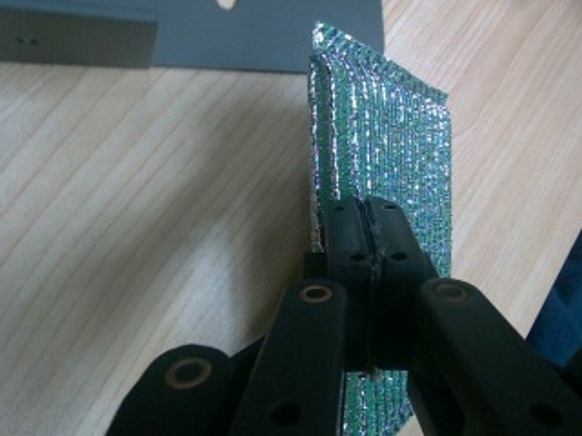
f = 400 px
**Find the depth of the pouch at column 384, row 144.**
13.7 cm.

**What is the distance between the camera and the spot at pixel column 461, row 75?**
19.8 cm.

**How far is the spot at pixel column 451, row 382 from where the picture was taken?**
5.8 cm.

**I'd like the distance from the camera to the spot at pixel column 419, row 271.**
7.9 cm.

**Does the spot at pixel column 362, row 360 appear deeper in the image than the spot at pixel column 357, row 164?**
No.

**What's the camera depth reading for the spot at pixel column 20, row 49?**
11.9 cm.

